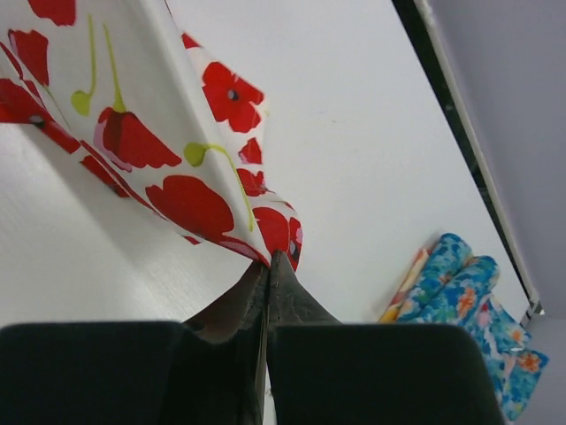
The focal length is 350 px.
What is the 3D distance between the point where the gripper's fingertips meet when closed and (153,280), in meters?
0.176

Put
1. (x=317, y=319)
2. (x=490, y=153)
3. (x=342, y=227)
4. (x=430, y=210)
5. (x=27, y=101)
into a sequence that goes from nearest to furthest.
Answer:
(x=317, y=319), (x=27, y=101), (x=342, y=227), (x=430, y=210), (x=490, y=153)

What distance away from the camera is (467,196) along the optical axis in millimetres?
528

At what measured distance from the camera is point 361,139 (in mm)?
422

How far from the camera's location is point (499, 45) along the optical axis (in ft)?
1.569

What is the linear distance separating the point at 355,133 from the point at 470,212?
0.247 m

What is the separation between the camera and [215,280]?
1.033 ft

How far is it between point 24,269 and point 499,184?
2.120ft

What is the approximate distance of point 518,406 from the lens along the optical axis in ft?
1.413

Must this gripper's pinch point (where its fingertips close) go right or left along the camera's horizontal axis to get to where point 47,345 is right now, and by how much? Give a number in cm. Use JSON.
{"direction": "left", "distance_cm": 1.7}

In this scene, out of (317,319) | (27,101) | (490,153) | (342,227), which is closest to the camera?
(317,319)

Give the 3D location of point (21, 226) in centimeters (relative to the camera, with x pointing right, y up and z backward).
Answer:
(-18.6, -0.8, -24.4)

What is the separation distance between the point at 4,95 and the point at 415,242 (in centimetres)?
43.9

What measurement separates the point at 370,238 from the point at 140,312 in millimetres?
263

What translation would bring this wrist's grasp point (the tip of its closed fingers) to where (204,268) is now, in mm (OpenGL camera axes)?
(-66, -28, -162)

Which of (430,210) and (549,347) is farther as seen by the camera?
(549,347)

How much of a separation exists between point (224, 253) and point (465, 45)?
47.4 centimetres

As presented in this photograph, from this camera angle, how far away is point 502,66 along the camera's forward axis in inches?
19.29

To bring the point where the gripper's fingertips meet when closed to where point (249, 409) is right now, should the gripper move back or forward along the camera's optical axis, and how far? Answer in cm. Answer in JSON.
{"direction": "back", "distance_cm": 8.0}

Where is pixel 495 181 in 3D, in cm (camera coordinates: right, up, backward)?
(35.3, 5.7, -58.1)

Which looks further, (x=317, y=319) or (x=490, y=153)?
(x=490, y=153)

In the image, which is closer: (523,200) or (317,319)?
(317,319)

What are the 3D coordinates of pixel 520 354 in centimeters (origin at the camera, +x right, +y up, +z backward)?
(31.5, -18.6, -46.2)

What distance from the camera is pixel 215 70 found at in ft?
1.076

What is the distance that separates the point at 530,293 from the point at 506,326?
0.640 feet

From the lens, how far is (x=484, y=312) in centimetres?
46.6

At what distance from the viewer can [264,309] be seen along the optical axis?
8.9 cm
